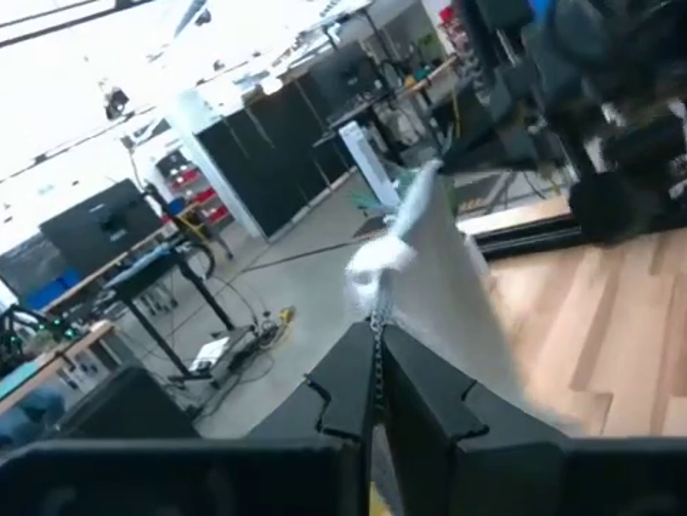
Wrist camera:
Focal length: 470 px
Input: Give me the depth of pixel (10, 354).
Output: 2781 mm
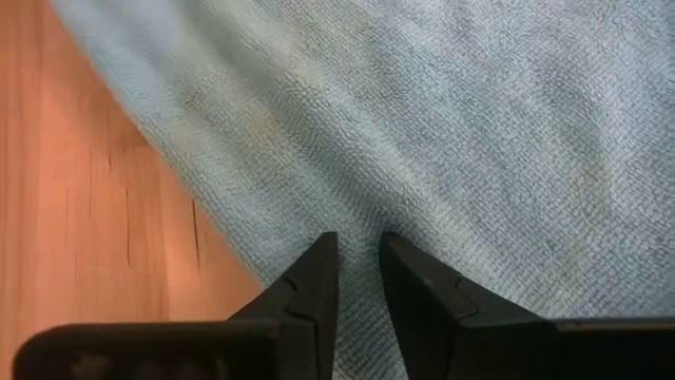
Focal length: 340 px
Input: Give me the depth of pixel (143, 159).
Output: 116 mm
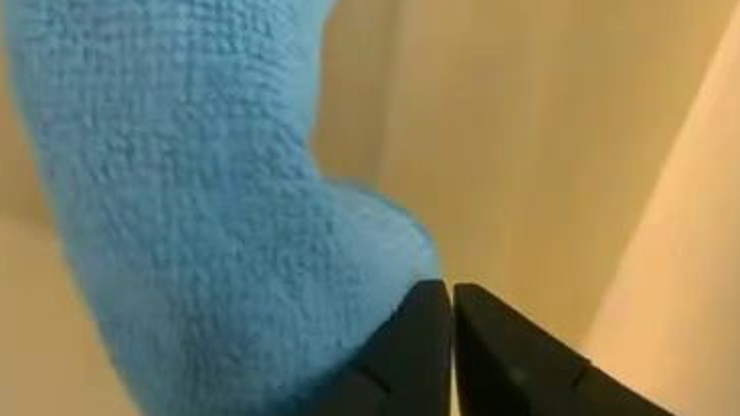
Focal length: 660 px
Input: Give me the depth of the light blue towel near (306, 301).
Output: 95 mm
